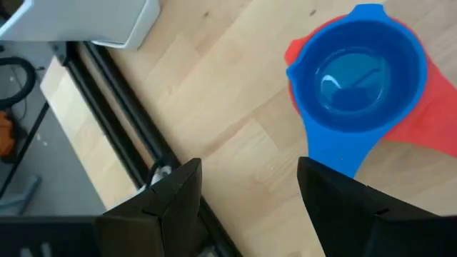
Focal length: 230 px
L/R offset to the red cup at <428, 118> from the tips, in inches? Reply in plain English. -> The lateral offset of the red cup at <428, 118> from the gripper fingertips is 4.5 inches right.
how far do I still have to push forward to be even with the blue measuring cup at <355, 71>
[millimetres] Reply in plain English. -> The gripper's remaining advance to be level with the blue measuring cup at <355, 71> is 91 millimetres.
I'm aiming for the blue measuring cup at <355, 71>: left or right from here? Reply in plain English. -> To grasp the blue measuring cup at <355, 71>, the jaws have to slide right.
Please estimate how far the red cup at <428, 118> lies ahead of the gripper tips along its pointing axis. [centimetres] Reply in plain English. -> Along the tool axis, the red cup at <428, 118> sits beyond the tool tip by 4.2 centimetres.
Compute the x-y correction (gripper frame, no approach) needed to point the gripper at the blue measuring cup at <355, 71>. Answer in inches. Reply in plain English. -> To line the gripper up with the blue measuring cup at <355, 71> in its own frame, it should move 3.5 inches right and 1.5 inches up.
